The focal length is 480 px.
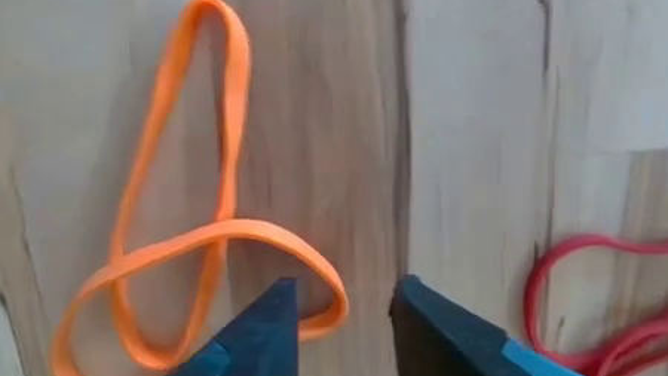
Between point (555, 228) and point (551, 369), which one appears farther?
point (555, 228)

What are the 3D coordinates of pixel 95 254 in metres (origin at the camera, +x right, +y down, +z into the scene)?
(-0.055, 0.015, 0.107)

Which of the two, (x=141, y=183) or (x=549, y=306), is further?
(x=549, y=306)

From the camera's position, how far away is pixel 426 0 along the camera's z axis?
0.348 feet

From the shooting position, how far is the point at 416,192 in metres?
0.12

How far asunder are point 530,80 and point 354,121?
4.2cm

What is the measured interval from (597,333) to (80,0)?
14.9 cm

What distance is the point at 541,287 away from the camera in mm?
126

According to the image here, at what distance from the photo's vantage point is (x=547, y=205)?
12.1cm

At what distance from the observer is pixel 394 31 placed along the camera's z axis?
0.11 metres

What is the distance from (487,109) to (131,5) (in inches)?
3.16

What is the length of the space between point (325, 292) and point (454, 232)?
0.04 m

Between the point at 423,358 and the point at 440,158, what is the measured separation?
4.9cm

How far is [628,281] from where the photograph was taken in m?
0.13

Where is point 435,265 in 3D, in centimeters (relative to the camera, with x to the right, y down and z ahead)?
(2.5, 1.9, 12.0)

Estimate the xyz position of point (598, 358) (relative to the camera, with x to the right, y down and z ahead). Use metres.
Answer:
(0.072, 0.047, 0.133)

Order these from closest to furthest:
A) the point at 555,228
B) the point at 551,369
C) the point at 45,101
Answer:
the point at 551,369, the point at 45,101, the point at 555,228

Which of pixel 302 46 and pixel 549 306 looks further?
pixel 549 306

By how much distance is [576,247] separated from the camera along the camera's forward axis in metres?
0.12

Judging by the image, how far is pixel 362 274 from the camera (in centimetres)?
11.8

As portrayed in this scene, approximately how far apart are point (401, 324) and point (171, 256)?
0.05 metres

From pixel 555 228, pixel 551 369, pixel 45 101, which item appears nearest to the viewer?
pixel 551 369

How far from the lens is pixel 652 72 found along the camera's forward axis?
0.386ft
